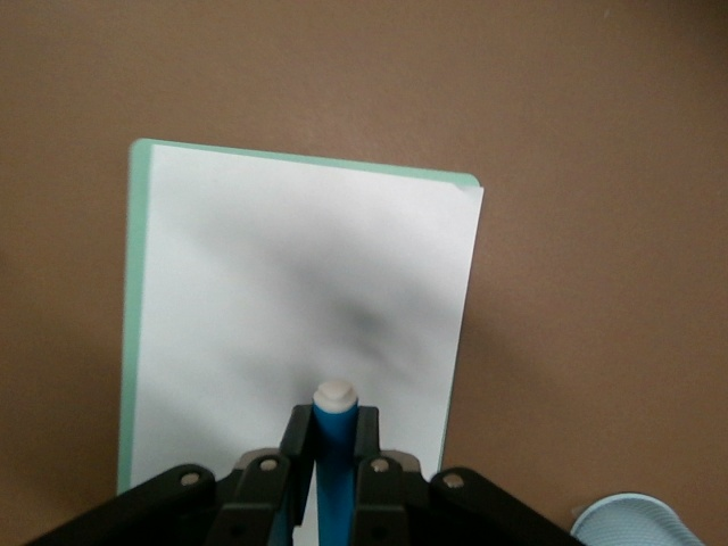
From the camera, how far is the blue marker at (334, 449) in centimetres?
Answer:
14.9
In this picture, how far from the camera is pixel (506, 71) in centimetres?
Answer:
27.0
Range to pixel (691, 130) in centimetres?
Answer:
27.3
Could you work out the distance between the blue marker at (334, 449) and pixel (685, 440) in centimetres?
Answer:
27.8
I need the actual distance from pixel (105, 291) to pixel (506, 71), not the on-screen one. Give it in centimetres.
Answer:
29.6
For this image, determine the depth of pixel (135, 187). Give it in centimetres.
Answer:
28.2
